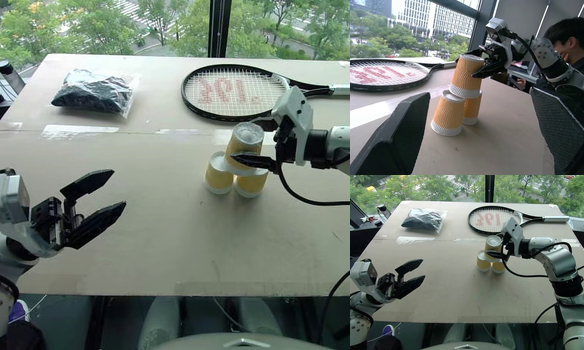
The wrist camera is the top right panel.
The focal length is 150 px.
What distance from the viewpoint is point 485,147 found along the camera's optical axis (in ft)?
1.03

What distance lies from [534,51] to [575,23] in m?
0.64

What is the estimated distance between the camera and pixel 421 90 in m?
0.48

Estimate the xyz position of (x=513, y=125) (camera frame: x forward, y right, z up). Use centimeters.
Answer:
(42.3, 13.4, -11.2)

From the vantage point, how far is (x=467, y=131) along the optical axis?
345mm

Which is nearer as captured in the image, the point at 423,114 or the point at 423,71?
the point at 423,114

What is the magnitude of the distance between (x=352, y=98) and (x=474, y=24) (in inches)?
43.94

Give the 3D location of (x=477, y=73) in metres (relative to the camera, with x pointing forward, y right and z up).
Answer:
(0.303, 0.021, 0.031)

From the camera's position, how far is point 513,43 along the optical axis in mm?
360

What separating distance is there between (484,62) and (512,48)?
0.10 metres

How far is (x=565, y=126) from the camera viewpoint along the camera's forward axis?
6.6cm

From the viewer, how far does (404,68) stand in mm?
590

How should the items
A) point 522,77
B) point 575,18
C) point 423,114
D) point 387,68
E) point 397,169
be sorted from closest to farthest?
point 397,169 < point 423,114 < point 387,68 < point 575,18 < point 522,77

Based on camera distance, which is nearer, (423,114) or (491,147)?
(423,114)

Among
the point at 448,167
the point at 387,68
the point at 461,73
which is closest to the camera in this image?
the point at 448,167

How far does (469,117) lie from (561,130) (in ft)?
1.00

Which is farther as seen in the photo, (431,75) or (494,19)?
(431,75)

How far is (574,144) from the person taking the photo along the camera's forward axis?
2.39 inches

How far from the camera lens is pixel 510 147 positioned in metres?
0.34

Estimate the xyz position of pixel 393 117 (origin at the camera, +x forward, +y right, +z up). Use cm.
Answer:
(6.5, -3.4, -1.4)

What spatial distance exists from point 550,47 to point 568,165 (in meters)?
0.36

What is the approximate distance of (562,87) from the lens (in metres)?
0.39

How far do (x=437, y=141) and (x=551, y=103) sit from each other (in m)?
0.26
